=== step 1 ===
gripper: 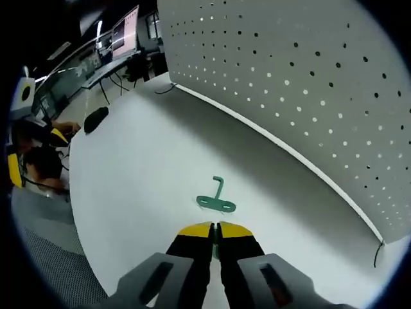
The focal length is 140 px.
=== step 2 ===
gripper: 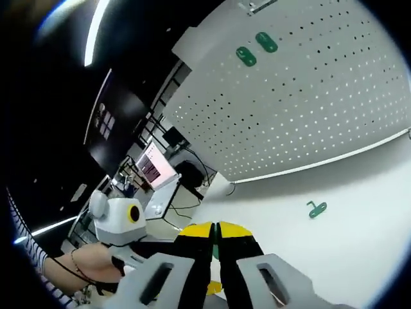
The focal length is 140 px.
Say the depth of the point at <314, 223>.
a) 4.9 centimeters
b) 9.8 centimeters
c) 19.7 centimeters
c
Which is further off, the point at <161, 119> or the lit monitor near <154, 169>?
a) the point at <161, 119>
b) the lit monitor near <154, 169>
a
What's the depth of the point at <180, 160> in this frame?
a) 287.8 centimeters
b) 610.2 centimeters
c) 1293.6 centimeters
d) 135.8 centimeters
a
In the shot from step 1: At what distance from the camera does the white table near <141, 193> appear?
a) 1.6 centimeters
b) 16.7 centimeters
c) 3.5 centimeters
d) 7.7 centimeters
b
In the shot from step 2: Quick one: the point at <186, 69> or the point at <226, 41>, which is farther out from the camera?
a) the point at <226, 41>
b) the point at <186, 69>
b
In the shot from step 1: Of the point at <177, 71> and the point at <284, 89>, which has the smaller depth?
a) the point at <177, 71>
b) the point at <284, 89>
b
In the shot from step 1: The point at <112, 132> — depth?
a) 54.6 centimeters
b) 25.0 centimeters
b
